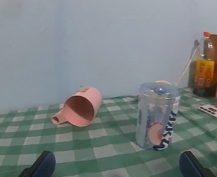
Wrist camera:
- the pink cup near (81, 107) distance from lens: 37.8cm
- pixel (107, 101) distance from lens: 47.5cm
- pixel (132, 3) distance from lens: 45.7cm
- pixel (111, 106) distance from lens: 43.9cm
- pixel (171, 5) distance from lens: 49.9cm
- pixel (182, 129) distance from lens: 29.7cm
